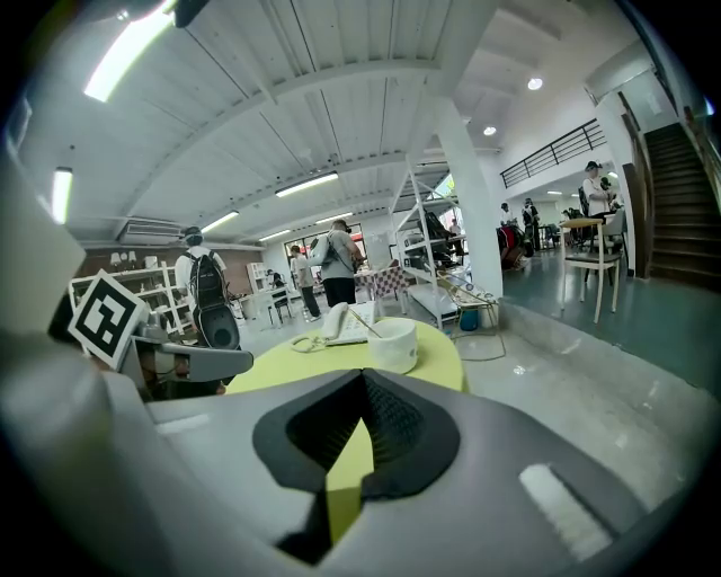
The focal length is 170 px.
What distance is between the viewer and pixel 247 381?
0.359 m

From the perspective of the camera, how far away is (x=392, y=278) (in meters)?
2.309

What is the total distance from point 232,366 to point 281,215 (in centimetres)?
494.4

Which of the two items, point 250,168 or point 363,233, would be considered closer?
point 250,168

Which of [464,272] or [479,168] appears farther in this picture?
[464,272]

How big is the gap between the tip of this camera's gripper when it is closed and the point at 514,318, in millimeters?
1832

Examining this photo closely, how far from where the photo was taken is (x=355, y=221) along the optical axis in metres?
4.632

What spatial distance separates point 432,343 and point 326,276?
179.6 cm

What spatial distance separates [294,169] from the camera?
2550 mm

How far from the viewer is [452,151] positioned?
4.462ft

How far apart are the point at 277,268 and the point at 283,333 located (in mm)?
2159

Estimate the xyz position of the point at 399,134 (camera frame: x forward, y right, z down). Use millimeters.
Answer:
(2126, 568, -2373)

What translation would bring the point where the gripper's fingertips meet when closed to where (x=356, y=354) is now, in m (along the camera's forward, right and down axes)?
(0.311, -0.010, 0.125)

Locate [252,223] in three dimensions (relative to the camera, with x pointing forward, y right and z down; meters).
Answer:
(4.065, -3.053, -1.701)

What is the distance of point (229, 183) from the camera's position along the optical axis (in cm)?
220.8

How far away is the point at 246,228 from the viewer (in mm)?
4040

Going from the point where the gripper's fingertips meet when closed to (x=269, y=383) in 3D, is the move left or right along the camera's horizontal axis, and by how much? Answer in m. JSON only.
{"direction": "left", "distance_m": 0.219}

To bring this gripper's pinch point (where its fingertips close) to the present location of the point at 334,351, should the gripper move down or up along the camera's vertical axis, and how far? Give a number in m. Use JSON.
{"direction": "down", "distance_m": 0.134}

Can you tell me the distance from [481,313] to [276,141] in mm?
3283

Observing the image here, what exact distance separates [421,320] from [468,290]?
2.860 ft

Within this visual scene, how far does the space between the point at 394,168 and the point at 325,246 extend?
269.2 centimetres

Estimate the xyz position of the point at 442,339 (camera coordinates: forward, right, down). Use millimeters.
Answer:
(381, 192, 133)

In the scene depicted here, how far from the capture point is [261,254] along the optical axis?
165.46 inches

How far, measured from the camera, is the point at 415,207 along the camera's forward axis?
5.670 feet

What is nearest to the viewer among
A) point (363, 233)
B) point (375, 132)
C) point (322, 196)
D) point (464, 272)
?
point (464, 272)

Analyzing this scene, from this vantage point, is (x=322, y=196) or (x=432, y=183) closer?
(x=432, y=183)

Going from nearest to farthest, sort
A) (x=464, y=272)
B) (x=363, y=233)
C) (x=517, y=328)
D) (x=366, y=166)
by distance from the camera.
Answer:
(x=517, y=328) → (x=464, y=272) → (x=366, y=166) → (x=363, y=233)
